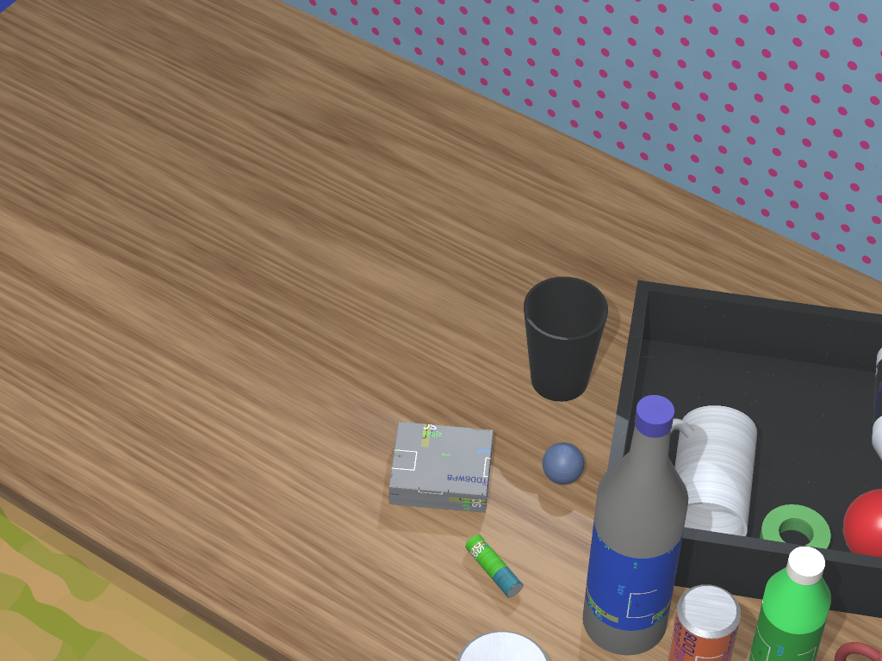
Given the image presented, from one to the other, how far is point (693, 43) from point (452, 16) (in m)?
0.33

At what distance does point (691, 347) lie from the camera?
2.09 m

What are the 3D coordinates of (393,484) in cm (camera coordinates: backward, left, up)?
(-194.3, 4.4, -14.3)

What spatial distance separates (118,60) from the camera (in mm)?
2365

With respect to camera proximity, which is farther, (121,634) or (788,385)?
(121,634)

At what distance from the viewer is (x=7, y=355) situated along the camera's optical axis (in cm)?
207.7

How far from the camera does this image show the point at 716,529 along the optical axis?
6.369 feet

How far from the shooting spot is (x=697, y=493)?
1887 millimetres

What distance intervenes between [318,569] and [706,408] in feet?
1.28

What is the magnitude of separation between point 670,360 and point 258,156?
513 mm

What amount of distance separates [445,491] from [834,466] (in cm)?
37.6

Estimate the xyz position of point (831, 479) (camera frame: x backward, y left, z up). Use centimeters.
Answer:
(-198.7, -37.0, -14.2)

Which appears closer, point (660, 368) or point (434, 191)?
point (660, 368)

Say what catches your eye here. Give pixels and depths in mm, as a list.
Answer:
- battery (493, 565): 1899 mm
- ball (563, 463): 1954 mm

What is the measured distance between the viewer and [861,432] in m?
2.02

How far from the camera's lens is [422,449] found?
6.467 ft

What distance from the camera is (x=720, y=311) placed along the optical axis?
2049 mm

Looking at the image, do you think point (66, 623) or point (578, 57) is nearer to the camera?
point (578, 57)
